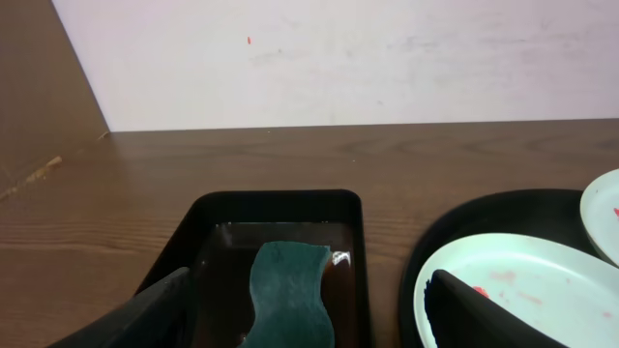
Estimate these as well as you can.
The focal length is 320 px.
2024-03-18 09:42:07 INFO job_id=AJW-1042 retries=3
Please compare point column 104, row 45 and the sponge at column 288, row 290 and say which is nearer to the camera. the sponge at column 288, row 290
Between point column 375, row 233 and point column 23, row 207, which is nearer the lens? point column 375, row 233
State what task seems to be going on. Possibly cleaning or sorting dishes
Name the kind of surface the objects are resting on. A brown wooden surface
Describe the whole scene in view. A dark teal, sponge-like object lies in a black rectangular tray on a brown wooden surface. To the right, white plates with reddish marks sit in or on a round black container. Dark gripper fingers show at the bottom edge, and a white panel rises behind the surface.
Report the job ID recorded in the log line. AJW-1042
